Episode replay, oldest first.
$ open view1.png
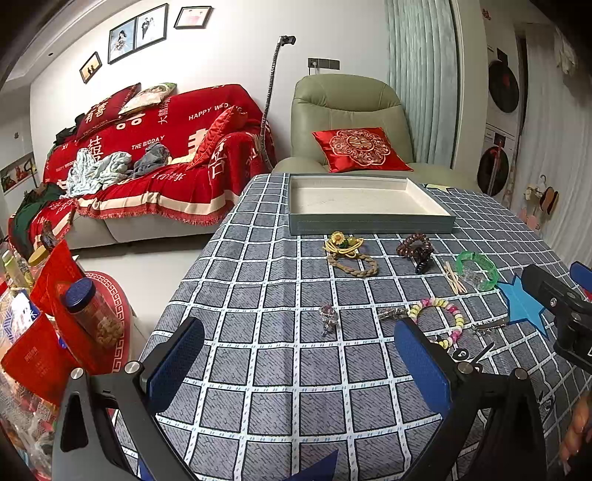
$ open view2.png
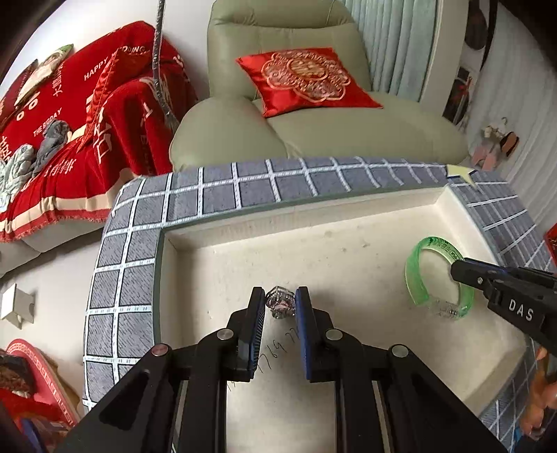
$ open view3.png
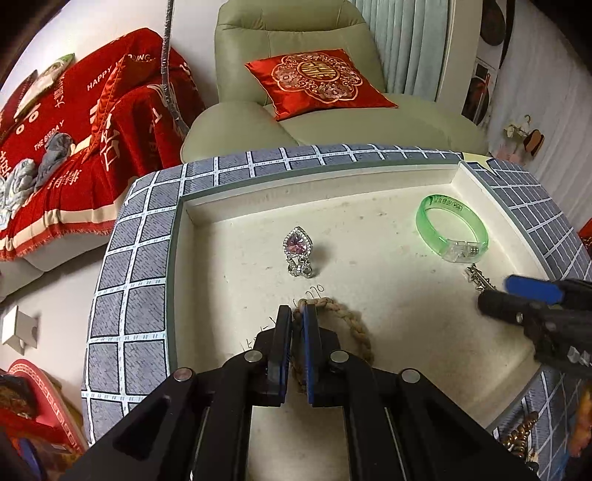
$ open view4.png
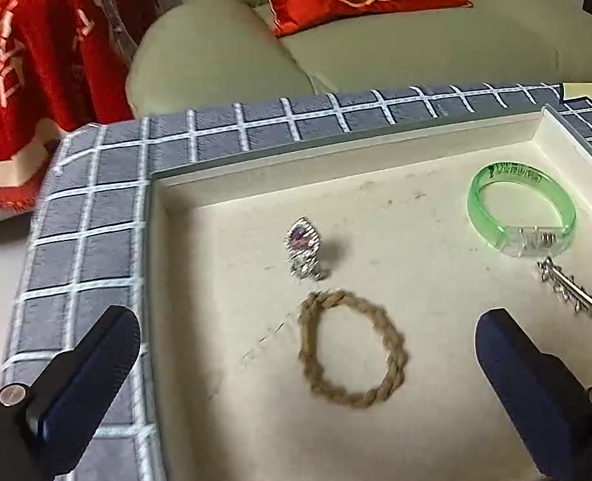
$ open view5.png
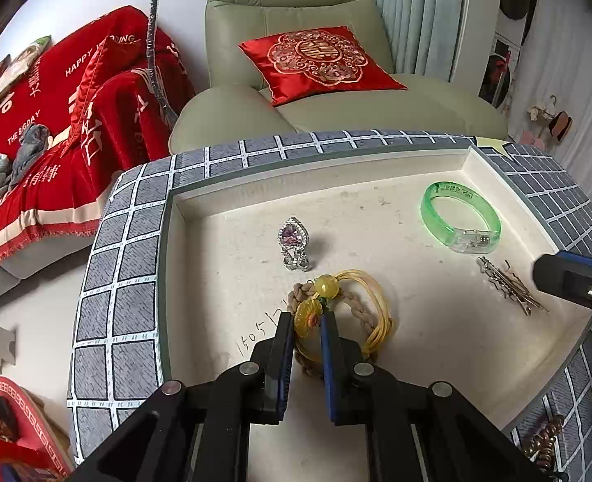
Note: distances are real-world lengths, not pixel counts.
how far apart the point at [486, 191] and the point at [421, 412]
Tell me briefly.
Looks like 24.0cm.
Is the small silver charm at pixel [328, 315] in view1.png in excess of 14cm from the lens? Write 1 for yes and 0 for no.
1
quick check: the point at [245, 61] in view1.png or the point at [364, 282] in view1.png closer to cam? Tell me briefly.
Should be the point at [364, 282] in view1.png.
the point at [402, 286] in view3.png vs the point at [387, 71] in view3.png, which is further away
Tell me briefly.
It would be the point at [387, 71] in view3.png.
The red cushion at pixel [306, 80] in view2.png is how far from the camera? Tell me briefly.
That's 55.1cm.
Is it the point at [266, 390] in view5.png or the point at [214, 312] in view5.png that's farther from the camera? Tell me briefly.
That's the point at [214, 312] in view5.png.
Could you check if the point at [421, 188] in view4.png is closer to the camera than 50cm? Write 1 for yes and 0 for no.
1
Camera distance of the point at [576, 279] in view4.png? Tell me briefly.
About 19.8cm.
